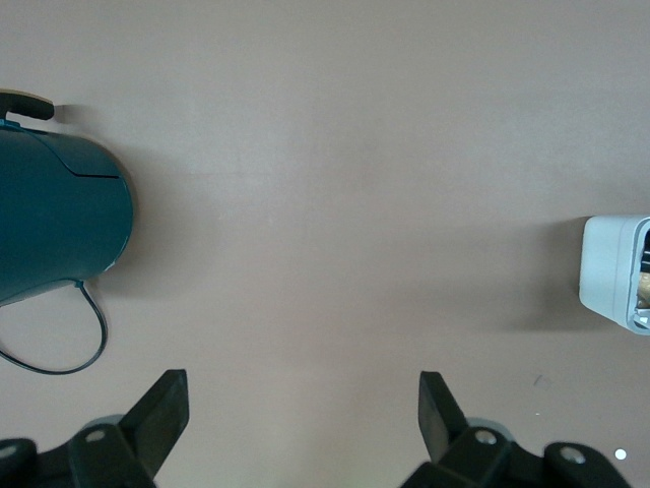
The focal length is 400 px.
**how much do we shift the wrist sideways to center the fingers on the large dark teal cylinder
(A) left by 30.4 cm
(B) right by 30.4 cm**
A

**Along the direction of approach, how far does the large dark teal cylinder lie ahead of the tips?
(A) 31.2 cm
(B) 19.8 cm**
A

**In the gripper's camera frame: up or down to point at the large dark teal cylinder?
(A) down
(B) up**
B

